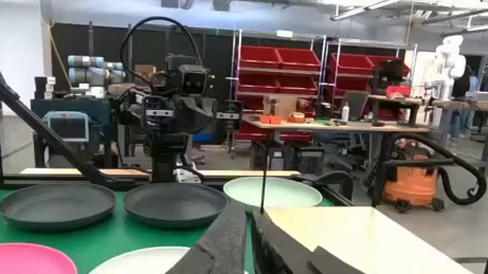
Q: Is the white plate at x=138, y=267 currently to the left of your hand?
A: yes
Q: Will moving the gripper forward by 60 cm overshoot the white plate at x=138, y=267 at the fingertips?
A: yes
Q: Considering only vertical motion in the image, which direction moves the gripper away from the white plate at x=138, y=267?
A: up
